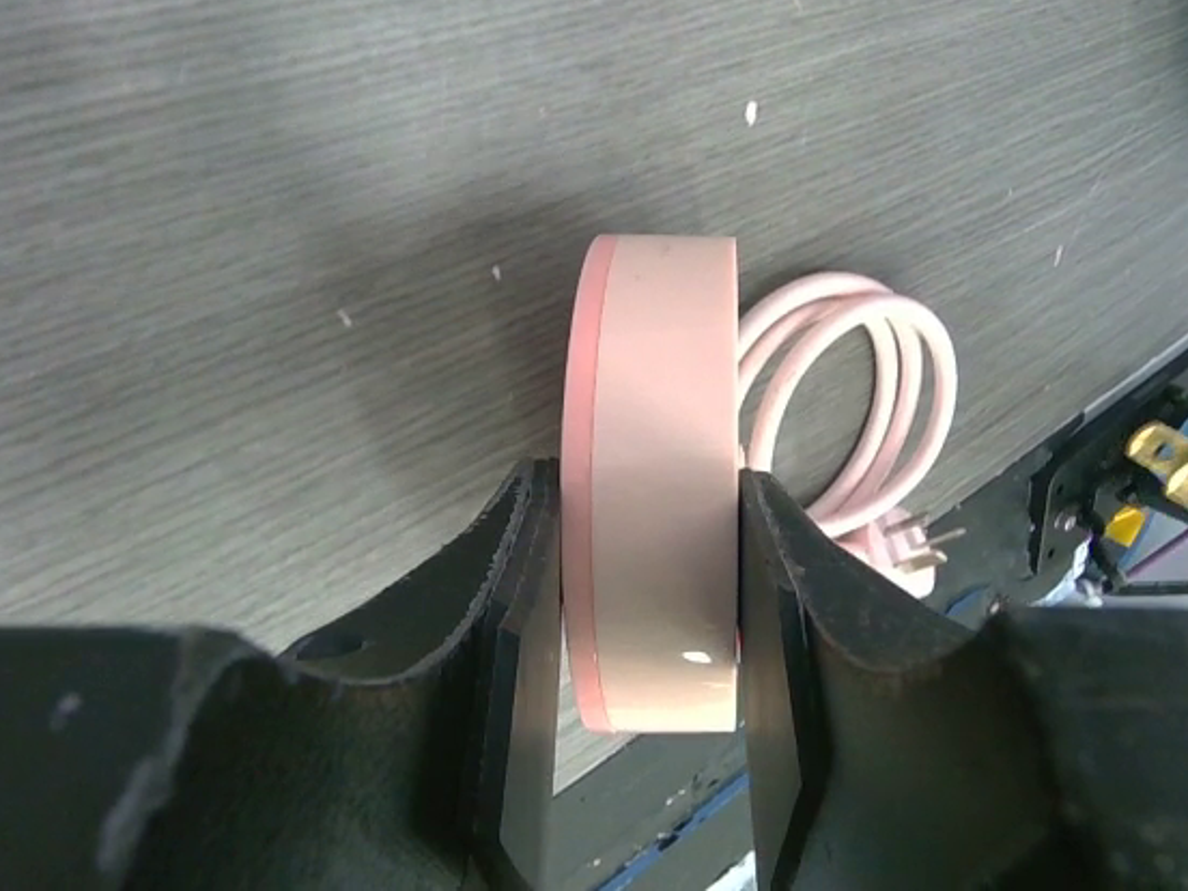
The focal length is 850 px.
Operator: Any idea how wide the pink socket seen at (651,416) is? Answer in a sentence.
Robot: The pink socket seen at (651,416) measures 2.6 cm across.
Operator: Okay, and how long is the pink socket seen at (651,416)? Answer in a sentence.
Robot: Measured along its longest side, the pink socket seen at (651,416) is about 8.7 cm.
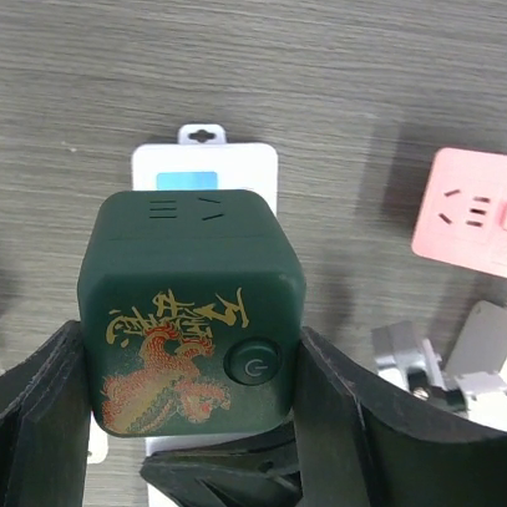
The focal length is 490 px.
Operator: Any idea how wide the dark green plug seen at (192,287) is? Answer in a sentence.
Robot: The dark green plug seen at (192,287) measures 5.4 cm across.
